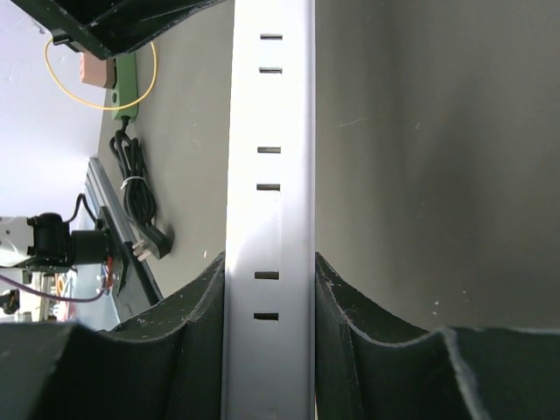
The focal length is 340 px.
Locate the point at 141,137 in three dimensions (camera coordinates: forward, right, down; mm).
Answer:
(524, -213, -115)

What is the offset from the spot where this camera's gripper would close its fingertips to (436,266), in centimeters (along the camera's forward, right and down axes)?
(2.1, 8.2, 0.7)

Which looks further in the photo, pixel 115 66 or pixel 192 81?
pixel 115 66

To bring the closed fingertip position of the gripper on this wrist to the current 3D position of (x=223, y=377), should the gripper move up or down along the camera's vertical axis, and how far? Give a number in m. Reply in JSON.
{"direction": "down", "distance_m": 0.031}

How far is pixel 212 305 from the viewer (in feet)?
0.31

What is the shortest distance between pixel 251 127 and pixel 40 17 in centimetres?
13.7

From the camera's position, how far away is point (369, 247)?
201 millimetres

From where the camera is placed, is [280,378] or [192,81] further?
[192,81]

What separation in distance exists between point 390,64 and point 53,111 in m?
0.79

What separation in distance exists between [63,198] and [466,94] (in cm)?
93.8

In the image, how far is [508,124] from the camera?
0.15 metres

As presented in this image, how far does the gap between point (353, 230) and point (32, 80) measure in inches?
30.92

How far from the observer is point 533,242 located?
0.14m

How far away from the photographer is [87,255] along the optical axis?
1.954 feet

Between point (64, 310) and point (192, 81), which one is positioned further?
point (64, 310)

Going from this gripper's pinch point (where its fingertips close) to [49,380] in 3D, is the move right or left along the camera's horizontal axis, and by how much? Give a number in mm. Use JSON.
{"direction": "left", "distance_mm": 19}

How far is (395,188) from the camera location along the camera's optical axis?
0.618ft

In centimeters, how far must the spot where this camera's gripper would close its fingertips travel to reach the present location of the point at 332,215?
8.6

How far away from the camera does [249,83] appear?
0.12 metres

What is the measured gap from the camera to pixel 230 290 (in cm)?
11.1

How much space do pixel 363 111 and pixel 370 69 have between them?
24 mm

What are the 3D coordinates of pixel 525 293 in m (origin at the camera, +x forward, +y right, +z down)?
(0.141, 0.102, 0.034)

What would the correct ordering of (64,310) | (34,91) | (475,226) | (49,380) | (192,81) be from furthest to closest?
(64,310) > (34,91) > (192,81) > (475,226) > (49,380)

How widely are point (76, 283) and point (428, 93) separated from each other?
1007mm

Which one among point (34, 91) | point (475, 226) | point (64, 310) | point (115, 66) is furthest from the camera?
point (64, 310)

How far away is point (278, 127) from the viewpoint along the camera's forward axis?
0.12 m

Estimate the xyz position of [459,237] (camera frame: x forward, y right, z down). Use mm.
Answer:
(161, 85, 12)
